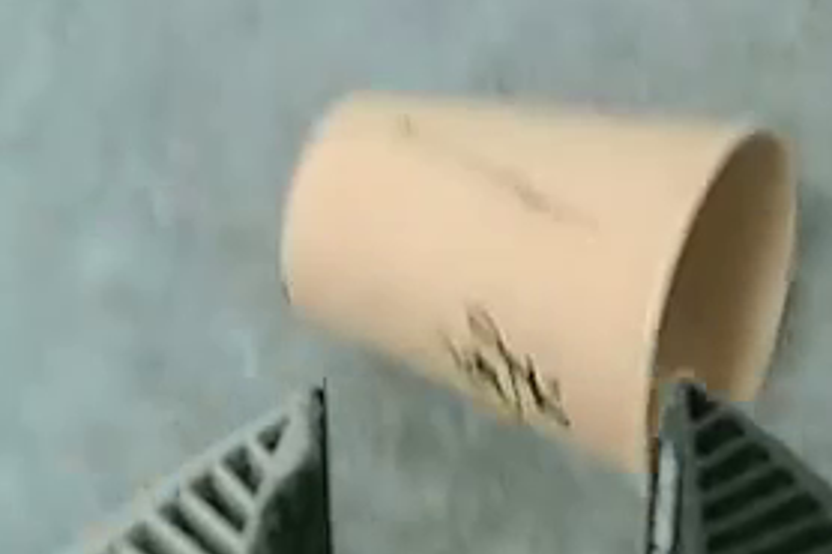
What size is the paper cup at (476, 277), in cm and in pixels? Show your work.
Real size ~ 10.2 cm
Edges: (282, 259), (782, 307)
Size in the image = sqrt((782 - 282)**2 + (307 - 259)**2) = 502 px
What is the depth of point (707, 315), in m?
0.277
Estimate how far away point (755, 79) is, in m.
0.319
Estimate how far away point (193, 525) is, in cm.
10.8
